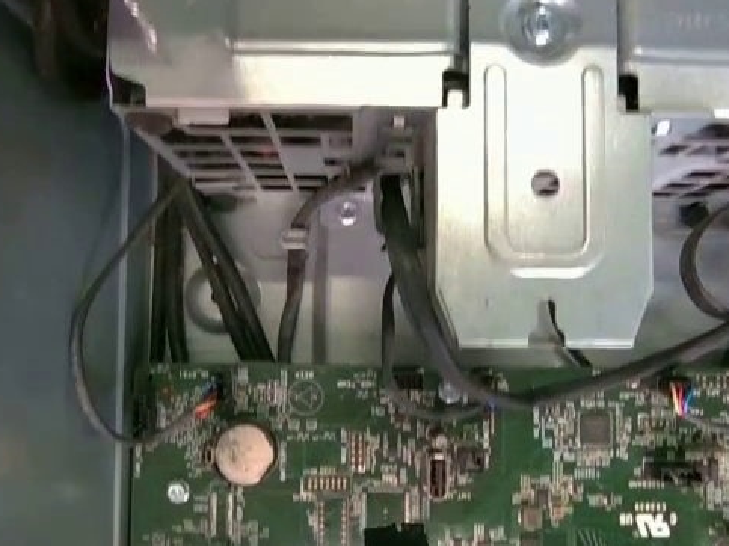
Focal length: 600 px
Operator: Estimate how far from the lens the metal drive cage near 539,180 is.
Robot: approximately 0.135 meters
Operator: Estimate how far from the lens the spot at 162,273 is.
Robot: approximately 0.224 meters
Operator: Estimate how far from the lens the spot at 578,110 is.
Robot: approximately 0.134 meters
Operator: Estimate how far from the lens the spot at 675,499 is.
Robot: approximately 0.207 meters
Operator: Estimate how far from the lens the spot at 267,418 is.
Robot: approximately 0.207 meters
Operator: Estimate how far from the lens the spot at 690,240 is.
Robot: approximately 0.204 meters
